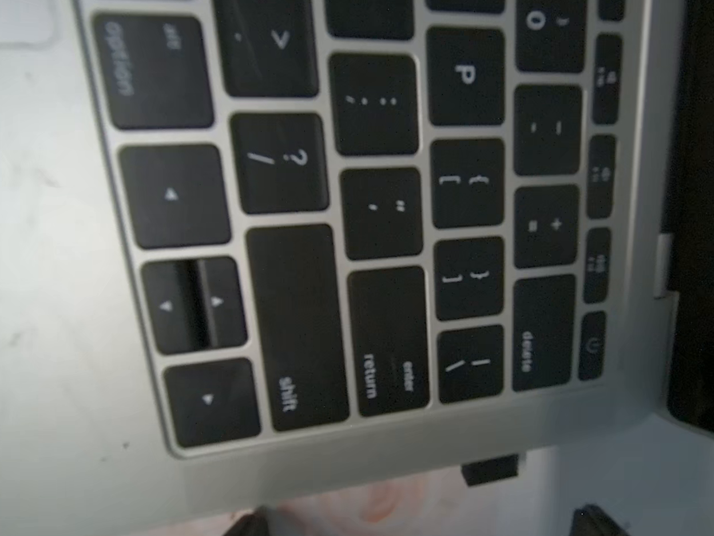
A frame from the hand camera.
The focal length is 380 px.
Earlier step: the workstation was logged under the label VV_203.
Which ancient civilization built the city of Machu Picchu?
Machu Picchu was built by the Inca civilization.
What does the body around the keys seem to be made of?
It seems to be made of silver-coloured metal.
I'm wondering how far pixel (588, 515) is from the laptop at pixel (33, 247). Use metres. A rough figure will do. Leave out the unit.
0.12
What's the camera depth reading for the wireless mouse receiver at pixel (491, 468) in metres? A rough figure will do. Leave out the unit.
0.10
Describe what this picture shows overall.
The picture shows a close view of part of a silver laptop with black keys, seen turned on its side. A small black piece sticks out from the laptop's edge, and the laptop rests on a pale surface. Dark tips, probably the gripper's fingers, show at the bottom of the picture.
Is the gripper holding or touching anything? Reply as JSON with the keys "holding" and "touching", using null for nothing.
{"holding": null, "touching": null}
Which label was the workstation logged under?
VV_203
